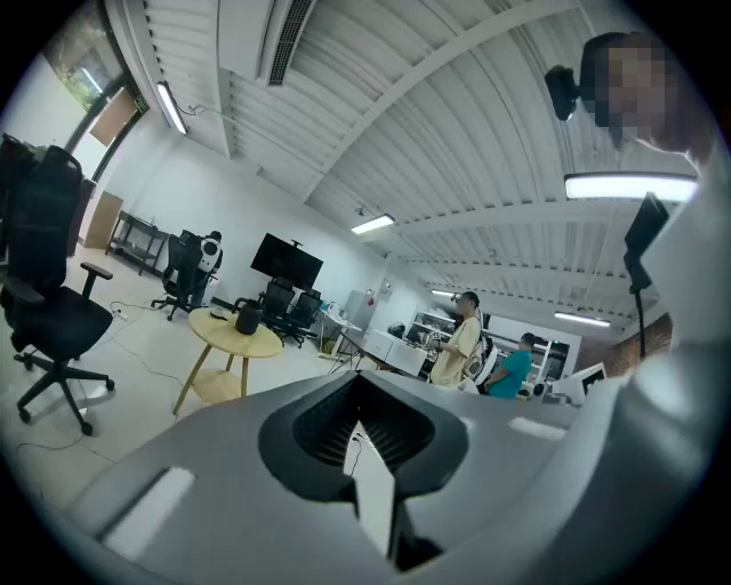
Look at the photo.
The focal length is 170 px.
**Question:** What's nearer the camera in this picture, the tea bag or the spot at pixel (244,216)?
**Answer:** no tea bag visible

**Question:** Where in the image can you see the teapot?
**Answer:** (247,318)

